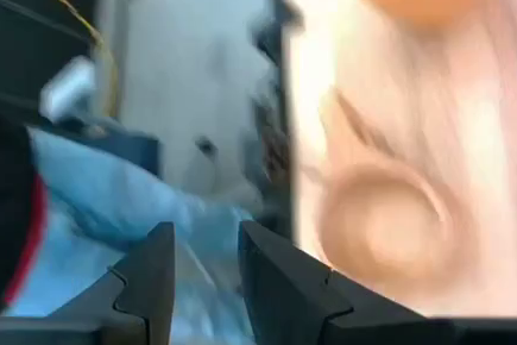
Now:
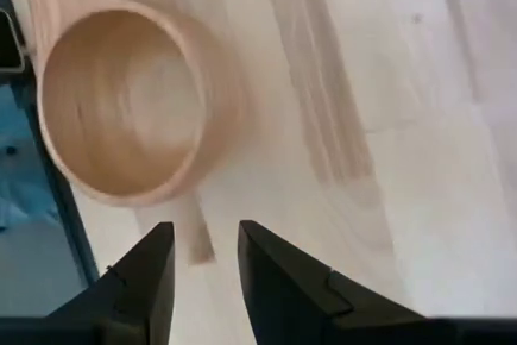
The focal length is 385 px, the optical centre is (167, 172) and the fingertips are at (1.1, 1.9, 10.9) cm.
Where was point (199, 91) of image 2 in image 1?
[443, 235]
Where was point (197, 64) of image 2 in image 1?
[445, 218]
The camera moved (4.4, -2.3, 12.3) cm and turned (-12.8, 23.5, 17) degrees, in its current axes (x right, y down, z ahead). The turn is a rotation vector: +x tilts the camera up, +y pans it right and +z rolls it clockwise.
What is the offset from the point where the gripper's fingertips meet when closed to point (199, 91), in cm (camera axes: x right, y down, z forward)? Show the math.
Same point in image 1: (443, 235)
Lens distortion: too large to triangulate
Depth ≈ 15.0 cm
Right of the camera = (x - centre x) · depth / focal length = (199 - 167) · 15.0 / 385 = 1.2 cm
Down from the camera = (y - centre y) · depth / focal length = (91 - 172) · 15.0 / 385 = -3.2 cm
Offset = (right, down, depth) - fingertips = (1.2, -3.2, 15.0) - (1.1, 1.9, 10.9) = (0.1, -5.1, 4.1) cm
Is that point where the fingertips would close? no
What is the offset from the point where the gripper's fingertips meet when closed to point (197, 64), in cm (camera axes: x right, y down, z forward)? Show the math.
Same point in image 1: (445, 218)
Lens distortion: small
Corrected for the turn = (445, 218) rotated by (12.8, -23.5, -17) degrees = (245, 82)
Disparity in x = 245 - 197 = 48 px
Pixels from centre = 245 - 167 = 78 px
Depth = (focal length · move right - pixels from centre · move ahead) / disparity = (385 · 4.4 - 78 · 12.3) / 48 = (1694 - 959.4) / 48 = 734.6 / 48 = 15.3 cm
Right of the camera = (x - centre x) · depth / focal length = (197 - 167) · 15.3 / 385 = 1.2 cm
Down from the camera = (y - centre y) · depth / focal length = (64 - 172) · 15.3 / 385 = -4.3 cm
Offset = (right, down, depth) - fingertips = (1.2, -4.3, 15.3) - (1.1, 1.9, 10.9) = (0.1, -6.2, 4.4) cm
Is that point where the fingertips would close? no
